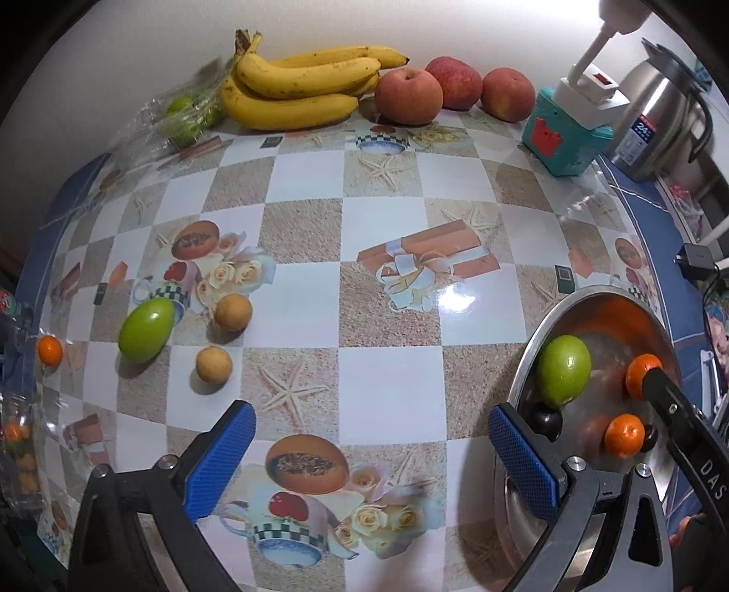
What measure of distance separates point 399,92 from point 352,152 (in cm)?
8.3

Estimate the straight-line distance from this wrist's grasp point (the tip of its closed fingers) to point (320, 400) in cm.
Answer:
5.0

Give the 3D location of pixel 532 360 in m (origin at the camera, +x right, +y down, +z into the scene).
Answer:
(0.094, 0.023, 0.141)

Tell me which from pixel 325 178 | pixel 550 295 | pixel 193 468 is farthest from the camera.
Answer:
pixel 325 178

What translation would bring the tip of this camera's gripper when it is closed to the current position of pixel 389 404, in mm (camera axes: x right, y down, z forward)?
(13, 17, 37)

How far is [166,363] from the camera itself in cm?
17.3

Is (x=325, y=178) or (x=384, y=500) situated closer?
(x=384, y=500)

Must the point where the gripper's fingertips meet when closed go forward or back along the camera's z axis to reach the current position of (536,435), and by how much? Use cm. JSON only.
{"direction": "back", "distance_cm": 4.9}

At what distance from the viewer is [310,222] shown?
0.677 ft

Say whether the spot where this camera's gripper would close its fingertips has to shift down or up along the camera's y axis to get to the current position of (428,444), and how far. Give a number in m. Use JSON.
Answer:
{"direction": "down", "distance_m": 0.042}

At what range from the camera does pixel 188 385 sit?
0.168 m

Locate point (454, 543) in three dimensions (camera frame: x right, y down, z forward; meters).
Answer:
(0.057, 0.149, 0.136)

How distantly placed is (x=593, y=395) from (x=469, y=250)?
157 mm

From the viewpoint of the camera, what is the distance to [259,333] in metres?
0.180

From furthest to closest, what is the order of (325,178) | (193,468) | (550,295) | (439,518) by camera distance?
(325,178)
(550,295)
(439,518)
(193,468)

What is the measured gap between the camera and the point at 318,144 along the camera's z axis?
0.766 ft

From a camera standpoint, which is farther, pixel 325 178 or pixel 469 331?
pixel 325 178

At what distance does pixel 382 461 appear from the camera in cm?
15.6

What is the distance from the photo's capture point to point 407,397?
168mm

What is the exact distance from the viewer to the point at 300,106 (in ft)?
0.722

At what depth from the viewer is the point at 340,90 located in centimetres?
22.0

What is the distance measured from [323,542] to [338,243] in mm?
210

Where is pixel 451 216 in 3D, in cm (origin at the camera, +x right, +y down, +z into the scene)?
(6.6, -8.3, 20.7)

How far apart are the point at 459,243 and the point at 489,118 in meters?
0.227

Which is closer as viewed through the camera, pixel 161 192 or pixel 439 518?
pixel 439 518

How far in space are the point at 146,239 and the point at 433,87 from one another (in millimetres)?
326

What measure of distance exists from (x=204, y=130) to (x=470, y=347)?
39.1 cm
